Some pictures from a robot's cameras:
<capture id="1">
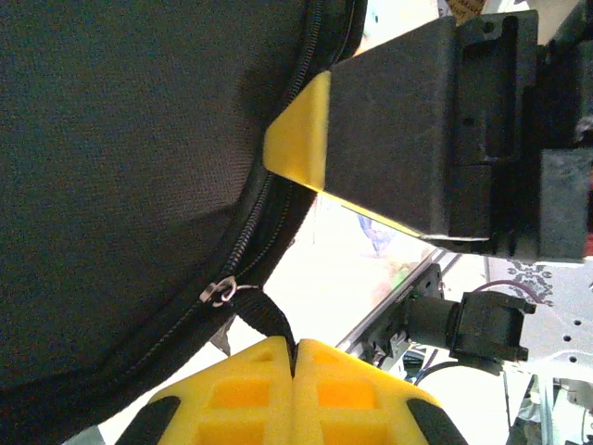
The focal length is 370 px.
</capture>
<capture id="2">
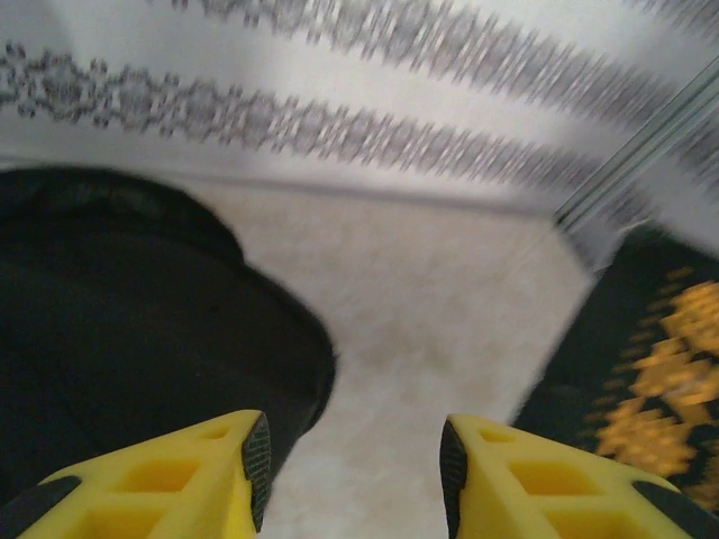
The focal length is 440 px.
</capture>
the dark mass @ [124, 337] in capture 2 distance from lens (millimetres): 236
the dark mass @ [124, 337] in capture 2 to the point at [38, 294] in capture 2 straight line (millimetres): 52
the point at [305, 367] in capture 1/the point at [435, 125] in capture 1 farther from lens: point at [435, 125] in capture 1
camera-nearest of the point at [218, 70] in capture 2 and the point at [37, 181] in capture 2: point at [37, 181] in capture 2
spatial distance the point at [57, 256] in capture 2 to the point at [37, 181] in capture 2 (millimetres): 90
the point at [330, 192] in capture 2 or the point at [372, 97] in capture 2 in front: point at [372, 97] in capture 2
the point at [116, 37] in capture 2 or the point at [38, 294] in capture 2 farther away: point at [116, 37] in capture 2
